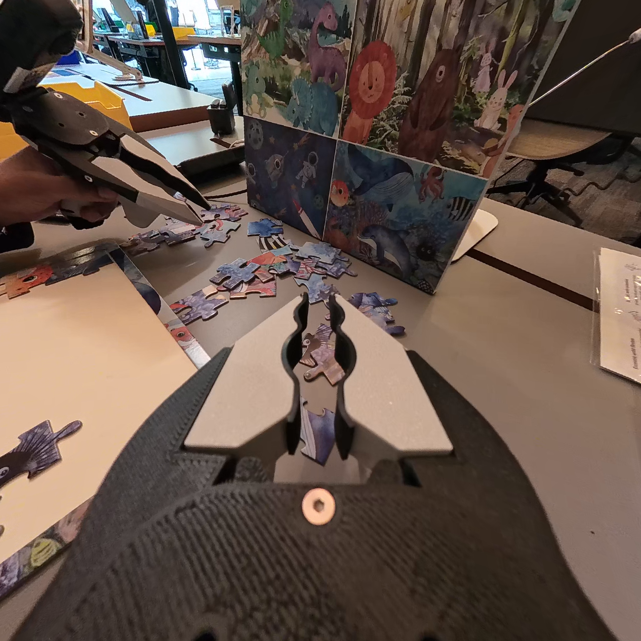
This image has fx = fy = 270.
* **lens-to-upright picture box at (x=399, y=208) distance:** 26.3 centimeters
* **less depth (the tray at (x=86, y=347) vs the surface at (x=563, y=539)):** The surface at (x=563, y=539)
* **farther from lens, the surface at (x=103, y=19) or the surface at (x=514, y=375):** The surface at (x=103, y=19)
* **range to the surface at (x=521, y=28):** 16.4 centimeters
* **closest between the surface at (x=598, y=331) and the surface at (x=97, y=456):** The surface at (x=97, y=456)
